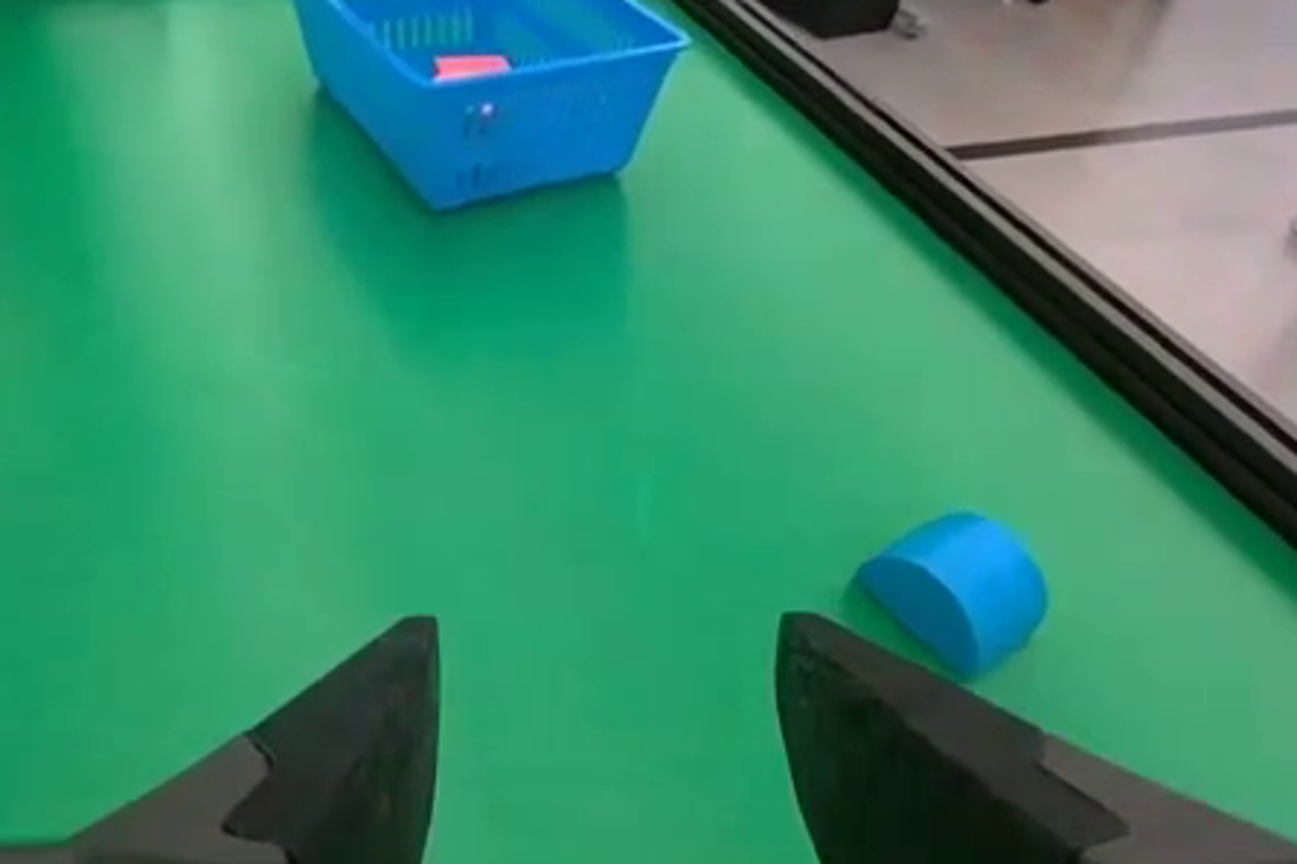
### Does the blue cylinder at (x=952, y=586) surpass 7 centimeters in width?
no

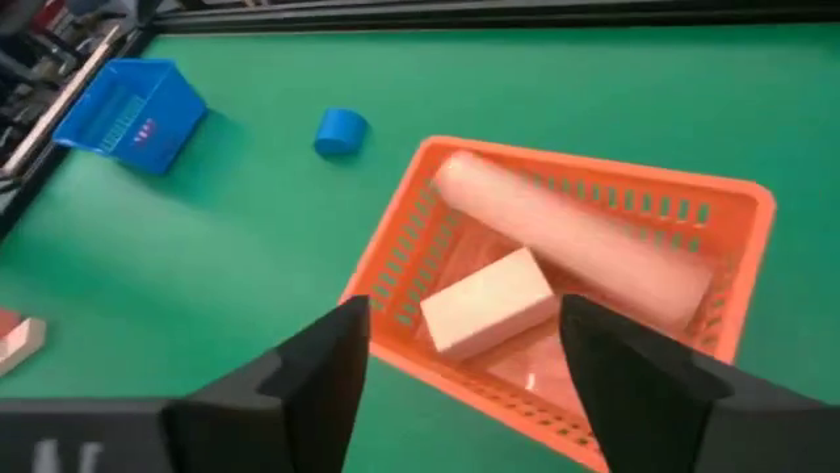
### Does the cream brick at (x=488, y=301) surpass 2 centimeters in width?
yes

